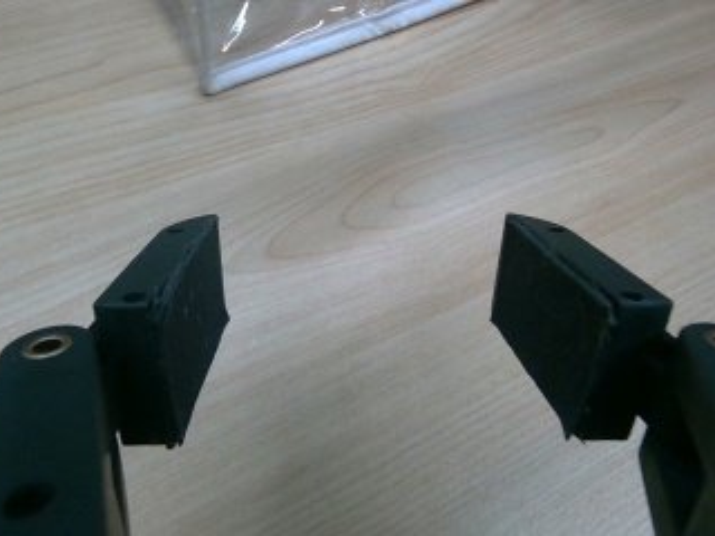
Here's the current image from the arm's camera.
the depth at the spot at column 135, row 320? 7.0 cm.
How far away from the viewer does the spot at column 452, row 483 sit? 13.6 cm.
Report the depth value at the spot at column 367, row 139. 20.3 cm.
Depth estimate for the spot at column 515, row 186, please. 19.6 cm.
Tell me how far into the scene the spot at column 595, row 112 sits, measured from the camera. 22.4 cm.
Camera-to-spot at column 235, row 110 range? 20.5 cm.
